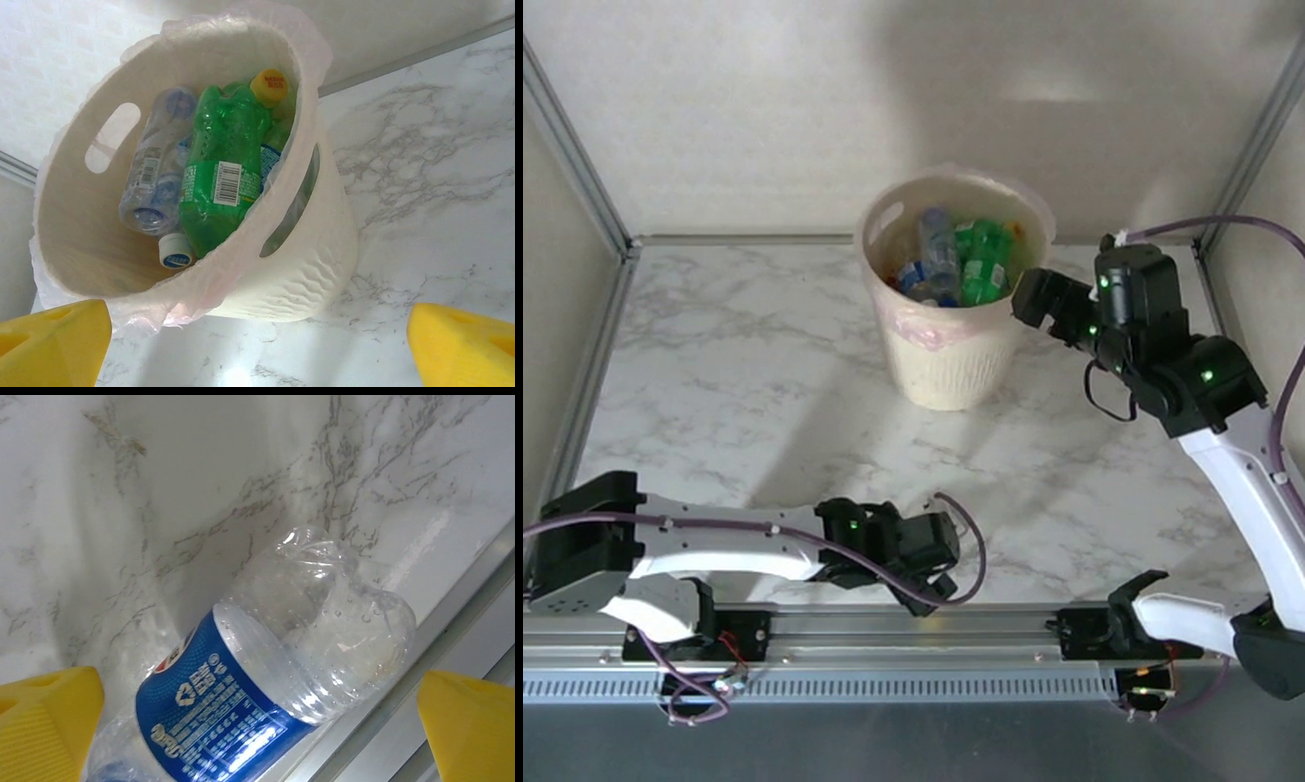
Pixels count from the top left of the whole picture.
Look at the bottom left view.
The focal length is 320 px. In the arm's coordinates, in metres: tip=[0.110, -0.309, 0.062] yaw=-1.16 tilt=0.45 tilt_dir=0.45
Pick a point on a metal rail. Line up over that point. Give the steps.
Metal rail: at (451, 613)
Where the gripper would land: (260, 685)
Gap right in the picture ~ 0.085 m
Gap up in the picture ~ 0.015 m
Picture right, in the arm's axes = (cos(yaw), sin(yaw)) = (cos(-1.16), sin(-1.16)) = (0.399, -0.917)
Picture up, in the arm's axes = (-sin(yaw), cos(yaw)) = (0.917, 0.399)
Move = gap right * picture right + gap up * picture up = 0.085 * (0.399, -0.917) + 0.015 * (0.917, 0.399) = (0.048, -0.072) m
Goal = tip + move = (0.110, -0.309) + (0.048, -0.072) = (0.158, -0.381) m
Length of the move = sqrt(0.048**2 + (-0.072)**2) = 0.087 m
Lined up before moving (within 0.02 m)? 0.087 >= 0.02, so no
